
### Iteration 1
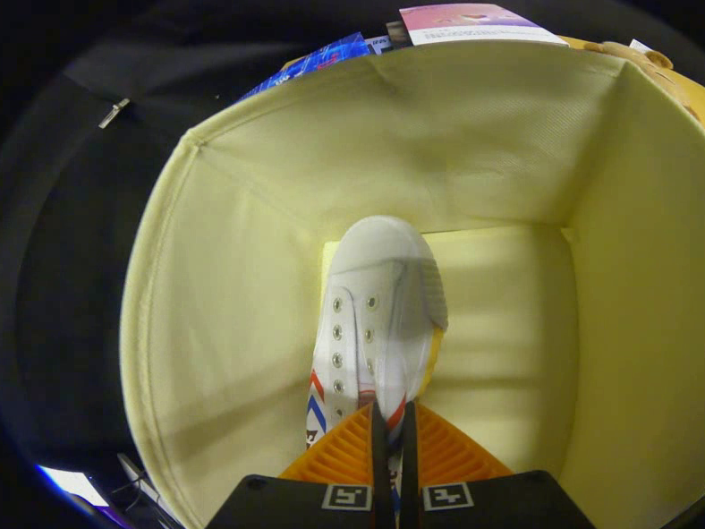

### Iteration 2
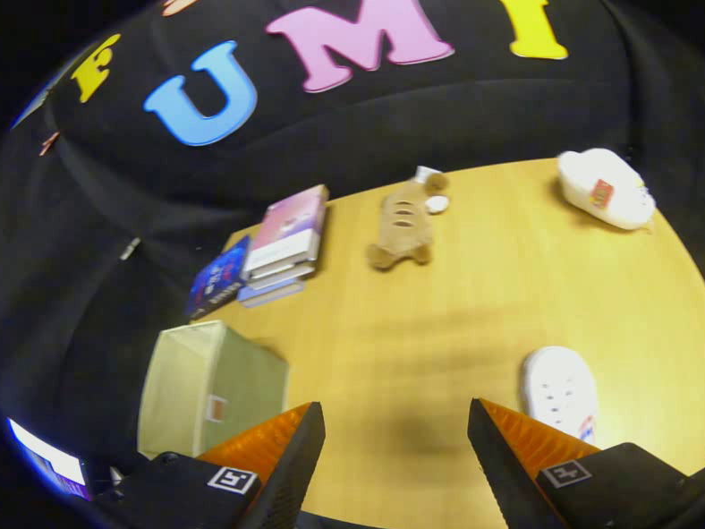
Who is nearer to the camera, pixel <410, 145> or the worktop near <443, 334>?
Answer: I'd say the worktop near <443, 334>.
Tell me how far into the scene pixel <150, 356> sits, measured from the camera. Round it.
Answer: Estimated at 35 inches.
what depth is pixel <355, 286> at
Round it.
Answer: Its depth is about 21 inches.
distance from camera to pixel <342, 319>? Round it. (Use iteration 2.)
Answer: I'd say 20 inches.
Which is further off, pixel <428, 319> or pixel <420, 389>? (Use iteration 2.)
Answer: The more distant is pixel <428, 319>.
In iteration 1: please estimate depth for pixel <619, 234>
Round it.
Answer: Roughly 4 inches from the viewpoint.
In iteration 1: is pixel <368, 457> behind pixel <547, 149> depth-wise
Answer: no
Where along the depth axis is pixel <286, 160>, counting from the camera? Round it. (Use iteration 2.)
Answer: Depth: 31 inches.
